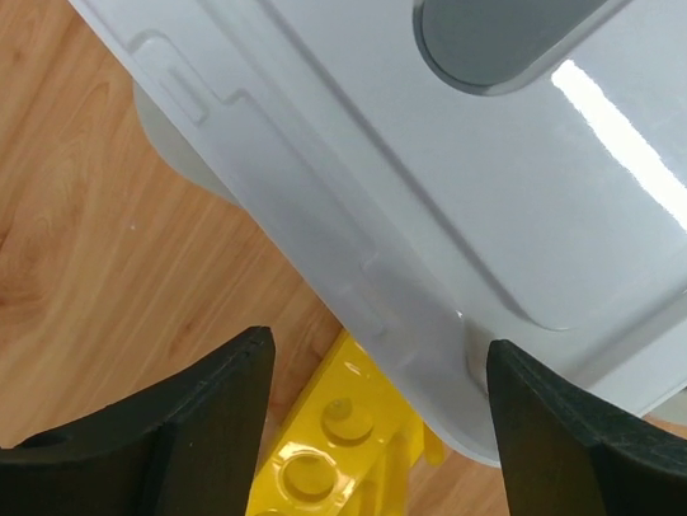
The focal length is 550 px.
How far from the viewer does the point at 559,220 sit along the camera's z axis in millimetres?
141

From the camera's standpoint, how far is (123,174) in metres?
0.322

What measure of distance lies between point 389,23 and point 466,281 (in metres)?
0.068

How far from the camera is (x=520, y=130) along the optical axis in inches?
5.47

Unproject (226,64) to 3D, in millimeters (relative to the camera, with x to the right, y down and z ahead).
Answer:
(-29, -48, 140)

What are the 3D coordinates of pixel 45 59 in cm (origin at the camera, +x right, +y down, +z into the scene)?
(-16.6, -11.1, 31.9)

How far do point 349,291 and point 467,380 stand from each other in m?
0.041

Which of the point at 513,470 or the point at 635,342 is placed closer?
the point at 513,470

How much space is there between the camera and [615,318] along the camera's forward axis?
0.140 meters

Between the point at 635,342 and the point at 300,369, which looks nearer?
the point at 635,342

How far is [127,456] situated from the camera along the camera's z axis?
0.069m

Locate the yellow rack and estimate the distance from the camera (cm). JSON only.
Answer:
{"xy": [321, 473], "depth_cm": 23.2}

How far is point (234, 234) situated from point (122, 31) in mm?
181

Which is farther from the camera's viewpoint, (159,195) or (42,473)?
(159,195)

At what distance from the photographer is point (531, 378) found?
0.352 ft

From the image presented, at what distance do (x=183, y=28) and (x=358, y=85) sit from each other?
45 millimetres

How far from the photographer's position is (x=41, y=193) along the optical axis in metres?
0.331

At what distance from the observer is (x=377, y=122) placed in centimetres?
14.0
